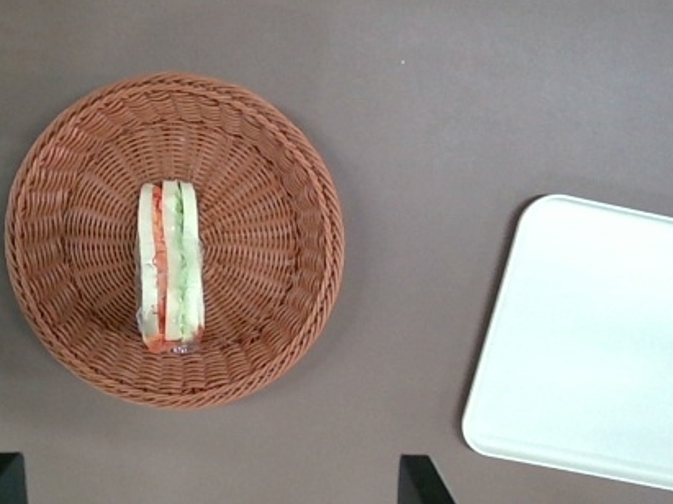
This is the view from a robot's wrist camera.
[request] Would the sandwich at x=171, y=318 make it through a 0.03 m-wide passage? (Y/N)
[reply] N
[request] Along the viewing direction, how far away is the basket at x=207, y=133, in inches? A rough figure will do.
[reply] Around 22 in
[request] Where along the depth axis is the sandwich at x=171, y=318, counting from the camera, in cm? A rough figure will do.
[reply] Around 50 cm
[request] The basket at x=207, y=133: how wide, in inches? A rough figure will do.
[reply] Around 12 in
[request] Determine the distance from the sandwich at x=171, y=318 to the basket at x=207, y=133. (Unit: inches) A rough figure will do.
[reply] Around 7 in
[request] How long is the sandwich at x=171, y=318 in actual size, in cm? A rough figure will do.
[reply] Around 15 cm
